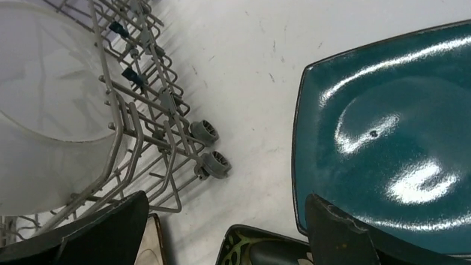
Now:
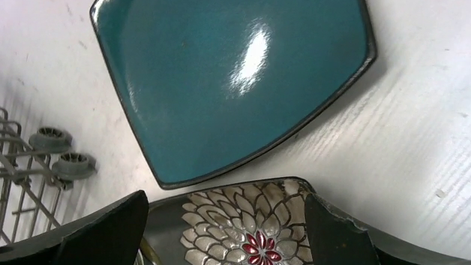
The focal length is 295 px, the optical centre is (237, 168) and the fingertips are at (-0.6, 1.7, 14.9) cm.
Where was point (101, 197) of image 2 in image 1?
[219, 198]
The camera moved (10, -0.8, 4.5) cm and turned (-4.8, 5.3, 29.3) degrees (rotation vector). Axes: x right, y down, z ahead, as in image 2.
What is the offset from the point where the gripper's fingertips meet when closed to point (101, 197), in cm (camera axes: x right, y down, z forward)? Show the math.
Match in image 1: (219, 198)
Lens distortion: small
With the camera's turn undone = (219, 198) rotated by (4.8, -5.3, -29.3) degrees = (204, 186)
Shift in x = 204 - 101 = 103 px
Pixels from centre = 204 - 237 = -33 px
Depth = (focal length * move right - pixels from centre * move ahead) / shift = (295 * 10 - (-33) * 4.5) / 103 = (2950 - (-148.5)) / 103 = 3098.5 / 103 = 30.1 cm
Right of the camera = (x - centre x) * depth / focal length = (101 - 237) * 30.1 / 295 = -13.9 cm
Down from the camera = (y - centre y) * depth / focal length = (197 - 168) * 30.1 / 295 = 3.0 cm
From the fingertips = (right, down, depth) - fingertips = (-13.9, 3.0, 30.1) - (-0.6, 1.7, 14.9) = (-13.3, 1.3, 15.2) cm
Would the fingertips close on that exact spot? no
